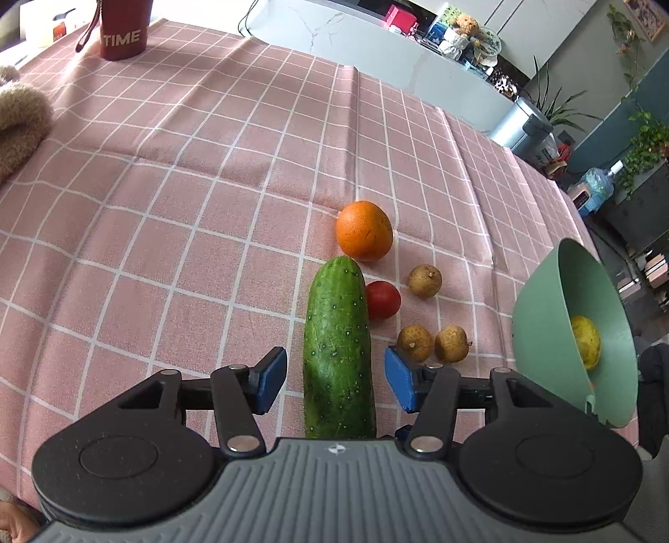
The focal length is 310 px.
Q: Measure the straight-line distance from the white counter at pixel <376, 42> to the green cucumber at pixel <338, 346>. I need it in mm.
A: 1629 mm
Q: Estimate depth: the green perforated bowl at pixel <543, 301>. I need it in mm.
A: 207 mm
Q: In this image, which is closer: the pink checked tablecloth at pixel <167, 188> or the white counter at pixel <376, 42>?
A: the pink checked tablecloth
Q: How far is the red tomato at pixel <383, 299> from the pink checked tablecloth at pixel <167, 188> (mm)?
A: 175 mm
Q: What depth would a depth sensor at the camera report for the red tomato at pixel <383, 299> (mm)?
A: 199 mm
Q: Measure how far the spot at <185, 69> and the green perforated bowl at pixel <543, 301> are from each other. I need it in mm.
A: 444 mm
Q: I'm trying to figure out if the green cucumber at pixel <338, 346> or the spot at <375, 458> is closer to the camera. Which?
A: the spot at <375, 458>
